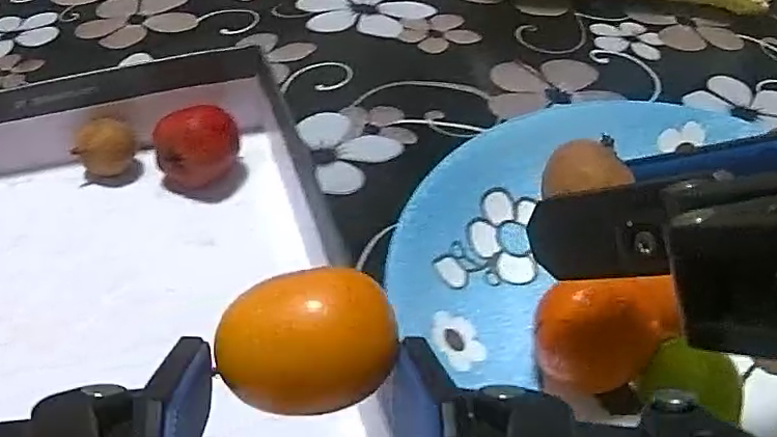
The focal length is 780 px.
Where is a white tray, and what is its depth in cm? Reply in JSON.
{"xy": [99, 272], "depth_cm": 28.3}
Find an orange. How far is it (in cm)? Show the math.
Location: (306, 339)
Edge pixels: (294, 272), (317, 414)
Size in the image = √((317 - 294)² + (414 - 272)²) = 144 px
Physical size ≈ 2.8 cm
Depth = focal length · physical size / size in the image = 780 · 2.8 / 144 = 15.2 cm
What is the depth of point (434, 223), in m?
0.26
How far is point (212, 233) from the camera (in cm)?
29.6
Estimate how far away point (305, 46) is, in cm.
40.8
